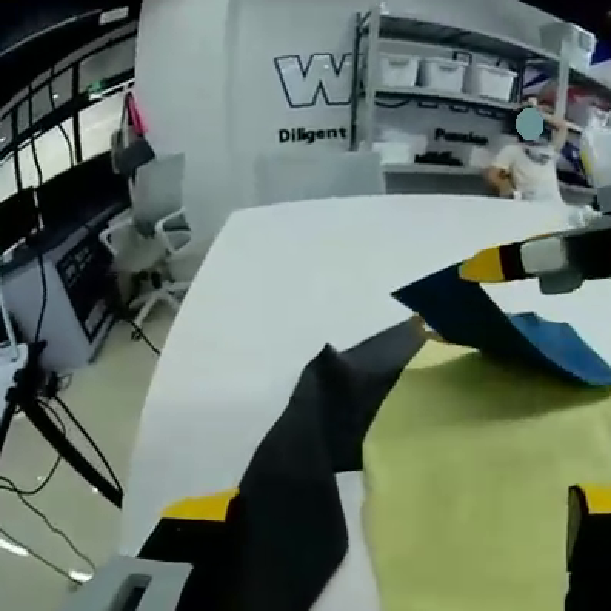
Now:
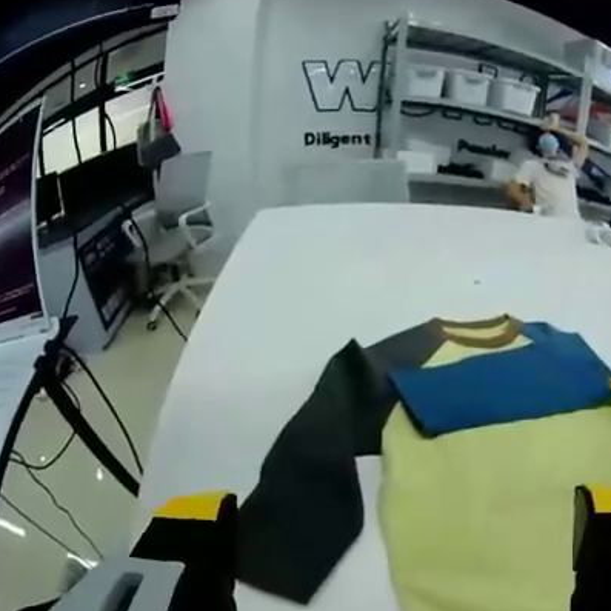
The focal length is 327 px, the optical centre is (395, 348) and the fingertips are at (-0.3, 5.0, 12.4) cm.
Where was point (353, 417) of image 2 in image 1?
[331, 429]
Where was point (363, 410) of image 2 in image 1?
[342, 420]
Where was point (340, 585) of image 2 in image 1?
[328, 610]
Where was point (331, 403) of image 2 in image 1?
[308, 415]
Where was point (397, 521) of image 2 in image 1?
[383, 539]
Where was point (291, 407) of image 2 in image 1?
[267, 419]
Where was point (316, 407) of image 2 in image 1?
[292, 419]
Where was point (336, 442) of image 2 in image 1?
[315, 456]
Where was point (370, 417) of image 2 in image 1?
[349, 428]
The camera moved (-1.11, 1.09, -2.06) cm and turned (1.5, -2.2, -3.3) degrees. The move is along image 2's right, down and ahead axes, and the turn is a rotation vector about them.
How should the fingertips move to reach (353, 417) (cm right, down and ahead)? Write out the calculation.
In image 1: (331, 429)
Lens distortion: small
With the camera's turn undone = (331, 429) rotated by (-1.5, 2.2, 3.3) degrees = (339, 434)
Parallax in y = 434 - 417 = 17 px
Pixels from centre = 434 - 348 = 86 px
Depth = (focal length * move down - pixels from centre * move ahead) / parallax = (327 * 1.09 - 86 * (-2.06)) / 17 = (356.43 - (-177.16)) / 17 = 533.59 / 17 = 31.4 cm
Right of the camera ~ -4.2 cm
Down from the camera ~ 6.9 cm
From the fingertips = (right, down, depth) - fingertips = (-4.2, 6.9, 31.4) - (-0.3, 5.0, 12.4) = (-3.9, 1.9, 19.0) cm
Would closing now pinch that exact spot? no
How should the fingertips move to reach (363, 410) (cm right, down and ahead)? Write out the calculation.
In image 1: (342, 420)
Lens distortion: small
With the camera's turn undone = (342, 420) rotated by (-1.5, 2.2, 3.3) degrees = (350, 426)
Parallax in y = 426 - 410 = 16 px
Pixels from centre = 426 - 348 = 78 px
Depth = (focal length * move down - pixels from centre * move ahead) / parallax = (327 * 1.09 - 78 * (-2.06)) / 16 = (356.43 - (-160.68)) / 16 = 517.11 / 16 = 32.3 cm
Right of the camera = (x - centre x) * depth / focal length = (363 - 395) * 32.3 / 327 = -3.2 cm
Down from the camera = (y - centre y) * depth / focal length = (410 - 348) * 32.3 / 327 = 6.1 cm
From the fingertips = (right, down, depth) - fingertips = (-3.2, 6.1, 32.3) - (-0.3, 5.0, 12.4) = (-2.9, 1.1, 19.9) cm
Would closing now pinch that exact spot? no
